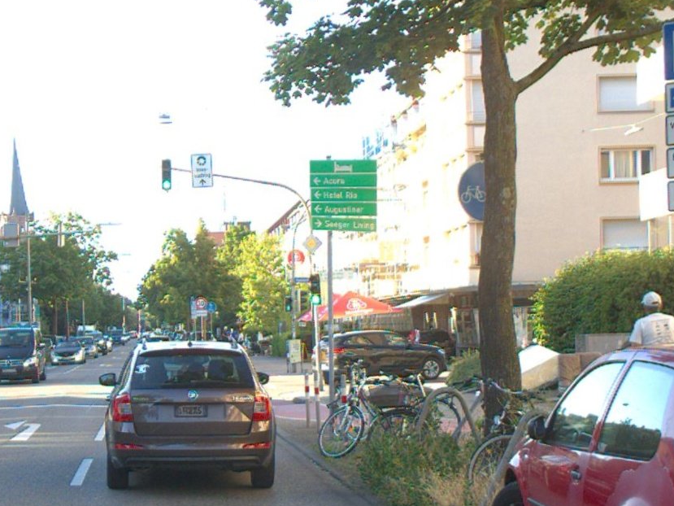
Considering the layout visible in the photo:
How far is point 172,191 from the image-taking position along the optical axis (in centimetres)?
3649

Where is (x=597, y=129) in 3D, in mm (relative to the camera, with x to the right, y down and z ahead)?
(10531, -4747, 55394)

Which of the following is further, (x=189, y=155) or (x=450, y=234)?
(x=450, y=234)

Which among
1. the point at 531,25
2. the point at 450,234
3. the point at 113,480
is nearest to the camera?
the point at 113,480

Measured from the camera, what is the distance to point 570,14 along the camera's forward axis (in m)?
14.0

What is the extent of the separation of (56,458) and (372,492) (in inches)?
229

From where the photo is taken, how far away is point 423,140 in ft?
218

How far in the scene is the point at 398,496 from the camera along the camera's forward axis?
11.8m

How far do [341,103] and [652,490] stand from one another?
8564 millimetres

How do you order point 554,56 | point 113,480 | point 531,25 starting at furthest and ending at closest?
point 531,25, point 113,480, point 554,56

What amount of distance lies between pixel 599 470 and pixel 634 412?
392 mm

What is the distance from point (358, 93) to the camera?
553 inches

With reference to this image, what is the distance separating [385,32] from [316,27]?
788mm

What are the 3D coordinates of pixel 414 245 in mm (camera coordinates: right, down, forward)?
(4199, -384, 73112)

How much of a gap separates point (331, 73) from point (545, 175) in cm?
4139

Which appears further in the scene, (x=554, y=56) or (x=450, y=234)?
(x=450, y=234)

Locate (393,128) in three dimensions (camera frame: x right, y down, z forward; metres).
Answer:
(3.00, -6.38, 72.07)

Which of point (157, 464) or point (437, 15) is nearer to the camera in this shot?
point (157, 464)

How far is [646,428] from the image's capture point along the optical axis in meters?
6.02

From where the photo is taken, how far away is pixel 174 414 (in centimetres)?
1221

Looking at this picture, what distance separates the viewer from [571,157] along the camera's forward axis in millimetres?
55163

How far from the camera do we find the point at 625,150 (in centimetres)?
5568

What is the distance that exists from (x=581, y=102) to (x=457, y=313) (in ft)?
34.5
